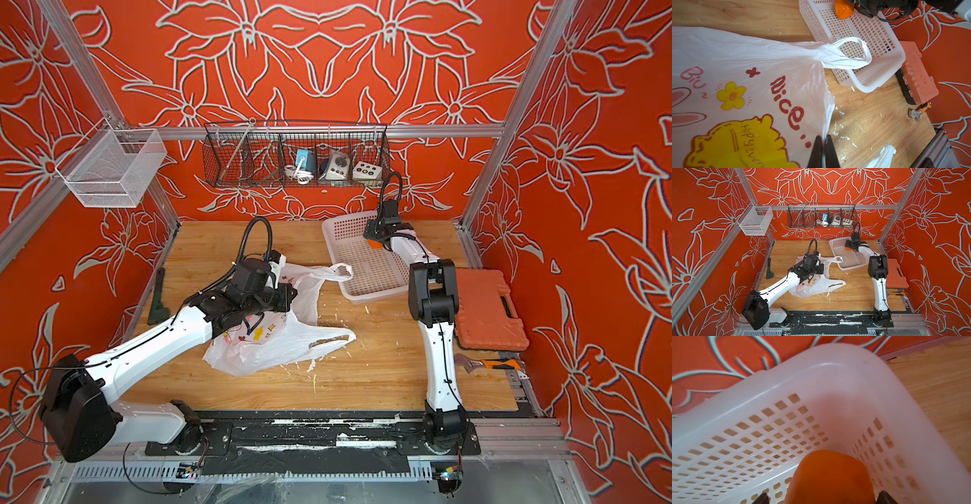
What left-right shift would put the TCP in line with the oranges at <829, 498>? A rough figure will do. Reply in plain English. To line the gripper up with the oranges at <829, 498>, it needs to move 2 millimeters to the right.
